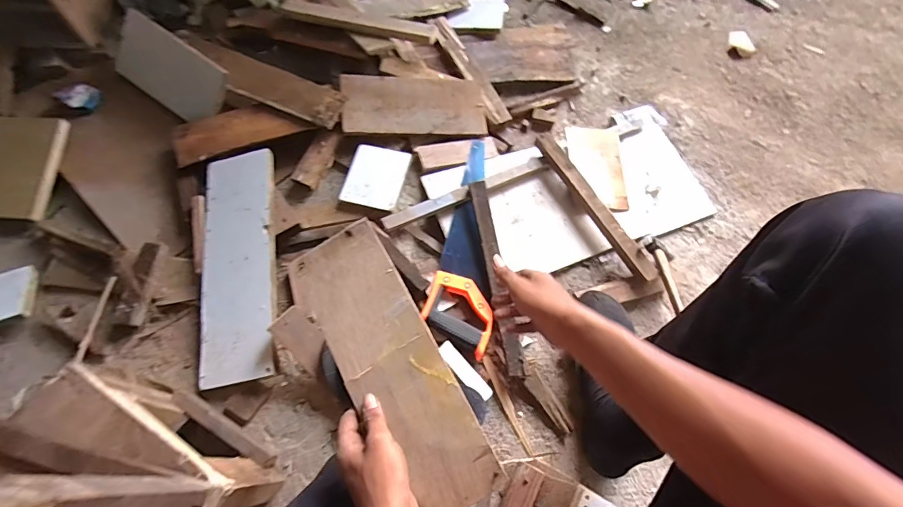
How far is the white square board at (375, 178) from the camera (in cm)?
83.2
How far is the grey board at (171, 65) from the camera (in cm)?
89.4
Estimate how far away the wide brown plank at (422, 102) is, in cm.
89.5
